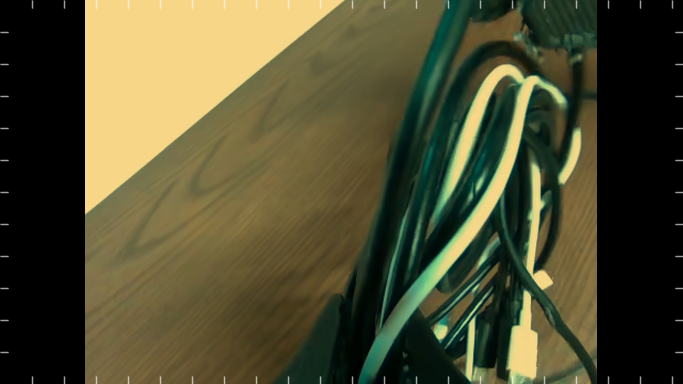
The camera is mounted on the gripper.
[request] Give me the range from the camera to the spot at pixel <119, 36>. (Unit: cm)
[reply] ~39.1 cm.
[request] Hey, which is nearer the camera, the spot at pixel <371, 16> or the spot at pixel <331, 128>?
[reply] The spot at pixel <331, 128>.
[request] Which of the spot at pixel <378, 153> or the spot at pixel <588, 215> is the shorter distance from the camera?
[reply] The spot at pixel <588, 215>.
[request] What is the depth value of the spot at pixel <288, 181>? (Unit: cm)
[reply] ~39.8 cm.
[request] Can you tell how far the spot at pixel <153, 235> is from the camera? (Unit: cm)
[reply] ~39.8 cm.
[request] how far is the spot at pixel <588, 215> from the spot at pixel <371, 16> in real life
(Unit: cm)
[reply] ~44.9 cm.
